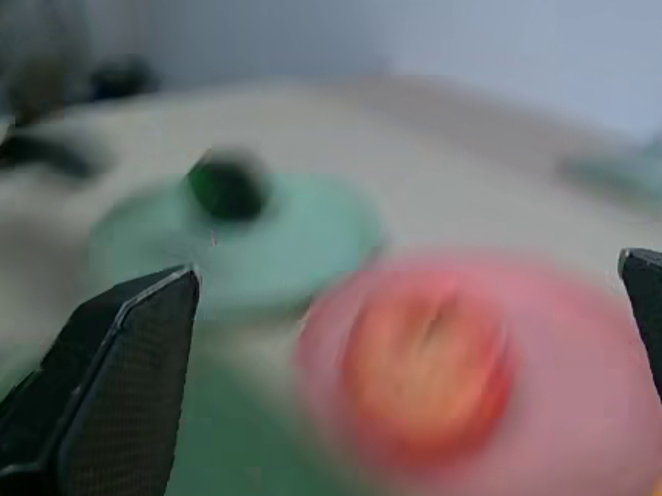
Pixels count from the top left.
Please tell me the depth of the spot at (489, 293) as seen from the camera.
a: 62.8 centimeters
b: 37.1 centimeters
b
is the spot at (463, 340) closer than 50 centimeters to the camera
a: Yes
b: No
a
Where along the depth axis is the spot at (121, 326), counting from the camera?
a: 7.3 centimeters
b: 3.7 centimeters
a
